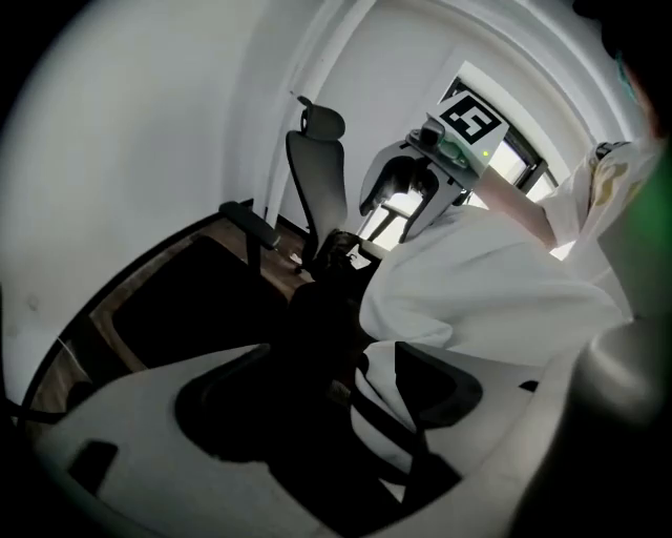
<question>Estimate the camera's range to the point at (236, 162). Give it in millimeters.</question>
<answer>approx. 1072 mm</answer>
<question>Has the point at (201, 224) got more than 2000 mm of space between it and the camera? Reply YES or NO.</question>
<answer>NO</answer>
<question>Quick one: depth of the point at (345, 173)? Give it in millimeters.</question>
<answer>approx. 1057 mm</answer>
<question>What distance is the point at (377, 124) from the camera at? Give it in millimeters.</question>
<answer>approx. 793 mm</answer>
